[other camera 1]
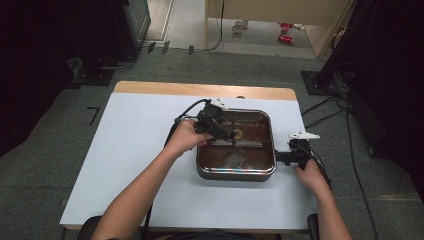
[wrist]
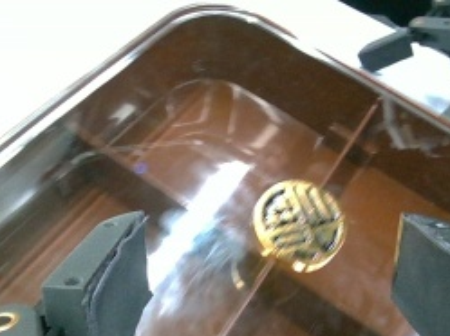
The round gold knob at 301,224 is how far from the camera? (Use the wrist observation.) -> 13.8 centimetres.
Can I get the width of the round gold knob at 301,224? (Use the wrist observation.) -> 3.2 centimetres.
